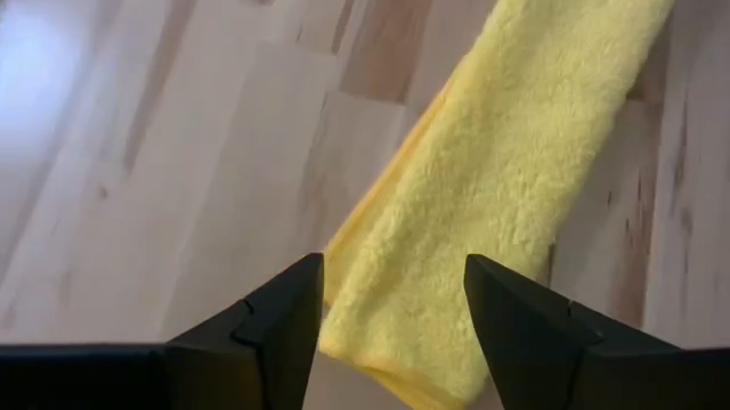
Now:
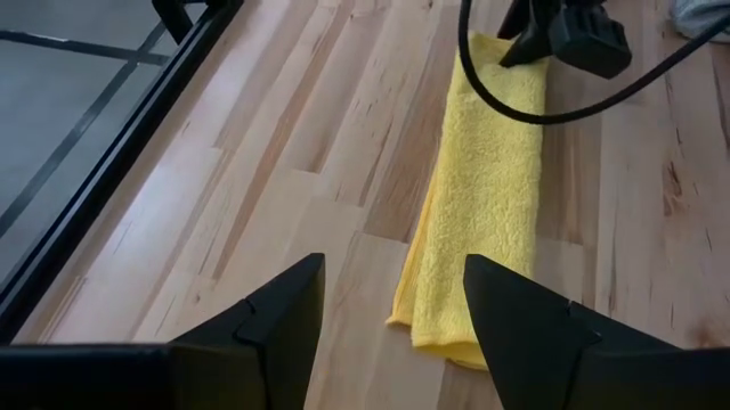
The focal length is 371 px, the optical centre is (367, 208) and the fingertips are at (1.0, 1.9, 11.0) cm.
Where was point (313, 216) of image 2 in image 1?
[264, 70]
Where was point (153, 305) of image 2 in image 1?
[39, 203]
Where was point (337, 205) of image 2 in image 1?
[298, 52]
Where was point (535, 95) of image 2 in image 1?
out of view
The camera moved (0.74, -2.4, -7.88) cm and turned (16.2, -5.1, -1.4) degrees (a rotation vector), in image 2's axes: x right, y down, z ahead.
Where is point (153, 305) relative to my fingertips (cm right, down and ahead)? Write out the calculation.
Match in image 1: (39, 203)
Lens distortion: small
Without the rotation = (39, 203) rotated by (-16.2, 5.1, 1.4) degrees = (83, 299)
Shift in x = 83 − 153 = -70 px
Pixels from centre = 83 − 367 = -284 px
Depth = (focal length × move right − pixels from centre × move ahead) / shift = (371 × 0.74 − (-284) × (-7.88)) / (-70) = (274.54 − 2237.92) / (-70) = -1963.38 / (-70) = 28.0 cm
Right of the camera ≈ -16.4 cm
Down from the camera ≈ 7.5 cm
From the fingertips = (right, down, depth) − fingertips = (-16.4, 7.5, 28.0) − (1.0, 1.9, 11.0) = (-17.4, 5.6, 17.0) cm
Is that point where the fingertips would close? no
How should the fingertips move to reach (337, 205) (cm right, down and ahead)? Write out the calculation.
Match in image 1: (298, 52)
Lens distortion: small
Without the rotation = (298, 52) rotated by (-16.2, 5.1, 1.4) degrees = (338, 165)
Shift in y = 165 − 205 = -40 px
Pixels from centre = 165 − 208 = -43 px
Depth = (focal length × move down − pixels from centre × move ahead) / shift = (371 × (-2.4) − (-43) × (-7.88)) / (-40) = (-890.4 − 338.84) / (-40) = -1229.24 / (-40) = 30.7 cm
Right of the camera = (x − centre x) × depth / focal length = (337 − 367) × 30.7 / 371 = -2.5 cm
Down from the camera = (y − centre y) × depth / focal length = (205 − 208) × 30.7 / 371 = -0.2 cm
From the fingertips = (right, down, depth) − fingertips = (-2.5, -0.2, 30.7) − (1.0, 1.9, 11.0) = (-3.5, -2.1, 19.7) cm
Is that point where the fingertips would close? no
